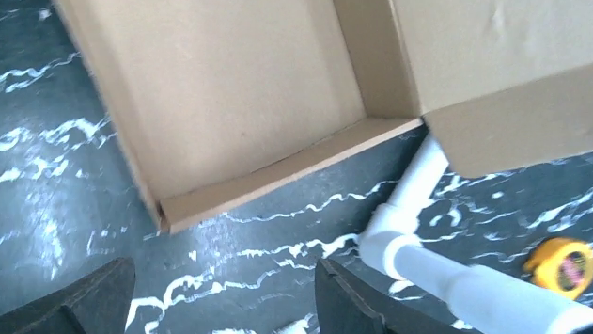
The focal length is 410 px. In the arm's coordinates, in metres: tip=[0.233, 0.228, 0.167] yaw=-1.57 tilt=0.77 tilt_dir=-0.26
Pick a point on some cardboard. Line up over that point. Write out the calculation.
Cardboard: pixel (260, 81)
Spot straight below the gripper: (188, 227)
Gap right in the image ≈ 0.061 m
Gap up in the image ≈ 0.095 m
Image right, in the arm's axes = (cos(yaw), sin(yaw)) = (cos(-1.57), sin(-1.57)) = (0.001, -1.000)
Image up, in the arm's axes = (-sin(yaw), cos(yaw)) = (1.000, 0.001)
Move = gap right * image right + gap up * image up = 0.061 * (0.001, -1.000) + 0.095 * (1.000, 0.001) = (0.095, -0.061) m
Target = tip + move = (0.233, 0.228) + (0.095, -0.061) = (0.328, 0.167) m
Length of the move = sqrt(0.095^2 + (-0.061)^2) = 0.113 m
Lined up already (within 0.02 m)? 0.113 >= 0.02, so no
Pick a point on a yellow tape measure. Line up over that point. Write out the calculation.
Yellow tape measure: pixel (562, 262)
Spot straight below the gripper: (188, 227)
Gap right in the image ≈ 0.355 m
Gap up in the image ≈ -0.058 m
Image right, in the arm's axes = (cos(yaw), sin(yaw)) = (cos(-1.57), sin(-1.57)) = (0.001, -1.000)
Image up, in the arm's axes = (-sin(yaw), cos(yaw)) = (1.000, 0.001)
Move = gap right * image right + gap up * image up = 0.355 * (0.001, -1.000) + (-0.058) * (1.000, 0.001) = (-0.058, -0.355) m
Target = tip + move = (0.233, 0.228) + (-0.058, -0.355) = (0.175, -0.127) m
Length of the move = sqrt((-0.058)^2 + (-0.355)^2) = 0.360 m
Lined up already (within 0.02 m)? 0.360 >= 0.02, so no
